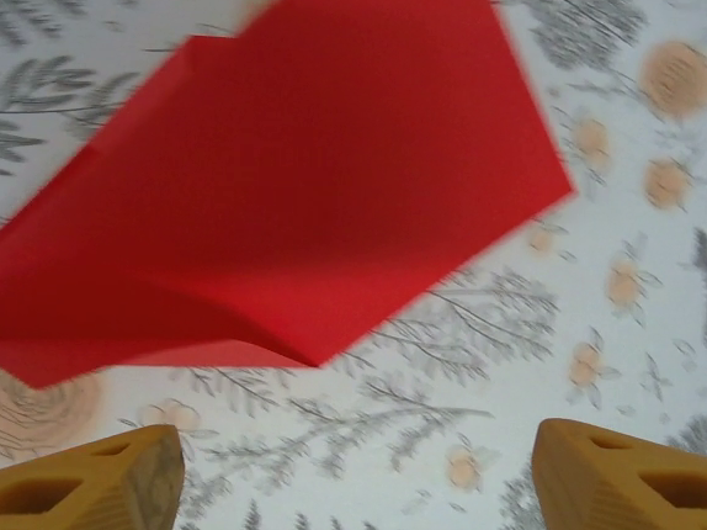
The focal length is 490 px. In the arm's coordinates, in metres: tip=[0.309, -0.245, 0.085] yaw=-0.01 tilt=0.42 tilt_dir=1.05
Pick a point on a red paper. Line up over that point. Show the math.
Red paper: at (291, 203)
Going straight down, the gripper lands at: (310, 352)
Gap right in the image ≈ -0.006 m
Gap up in the image ≈ 0.049 m
Image right, in the arm's axes = (cos(yaw), sin(yaw)) = (cos(-0.01), sin(-0.01)) = (1.000, -0.010)
Image up, in the arm's axes = (-sin(yaw), cos(yaw)) = (0.010, 1.000)
Move = gap right · image right + gap up · image up = -0.006 · (1.000, -0.010) + 0.049 · (0.010, 1.000) = (-0.006, 0.049) m
New position = tip + move = (0.309, -0.245) + (-0.006, 0.049) = (0.303, -0.196) m
Length of the move = √((-0.006)² + 0.049²) = 0.049 m
Lined up to begin with (within 0.02 m)? 0.049 ≥ 0.02, so no
